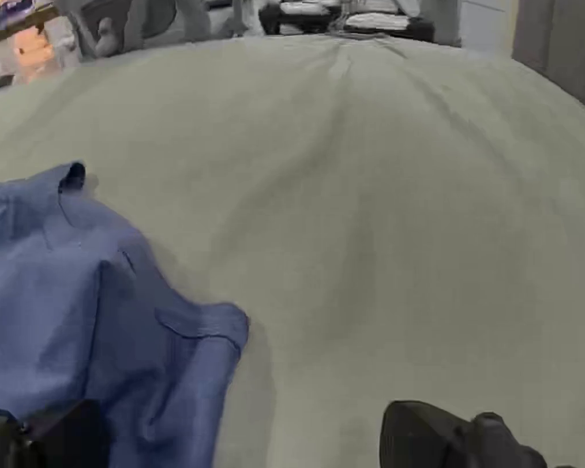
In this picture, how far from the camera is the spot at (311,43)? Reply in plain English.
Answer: Along the camera's viewing axis, the spot at (311,43) is 590 mm out.
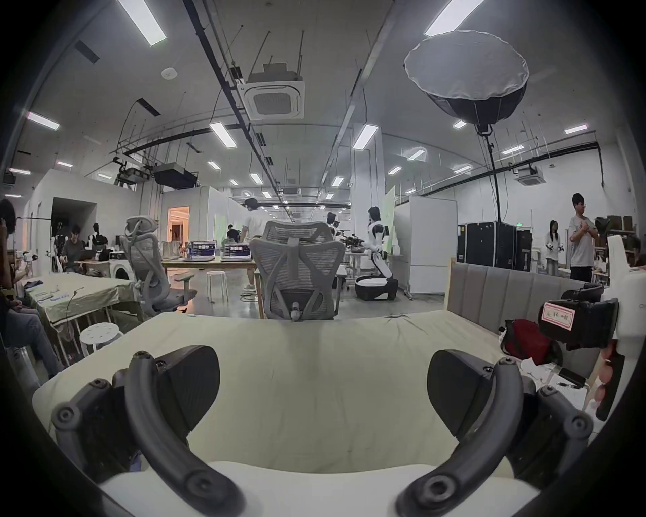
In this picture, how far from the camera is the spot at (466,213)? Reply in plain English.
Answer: Along the camera's viewing axis, the spot at (466,213) is 6015 mm out.
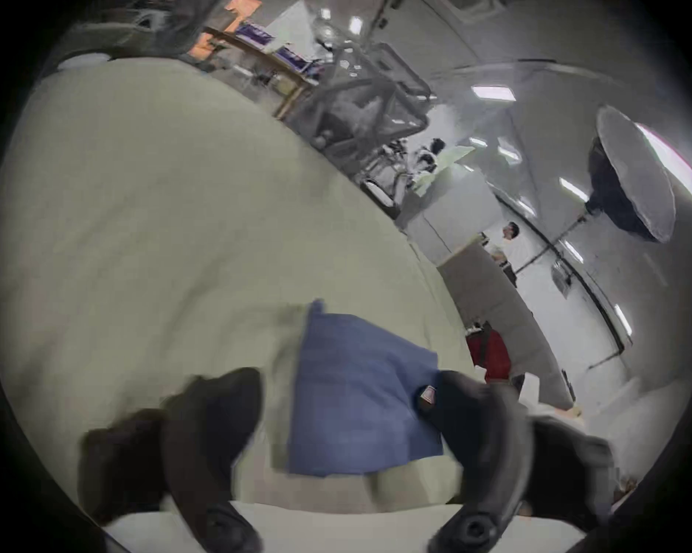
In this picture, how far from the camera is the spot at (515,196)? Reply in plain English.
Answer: Along the camera's viewing axis, the spot at (515,196) is 6219 mm out.
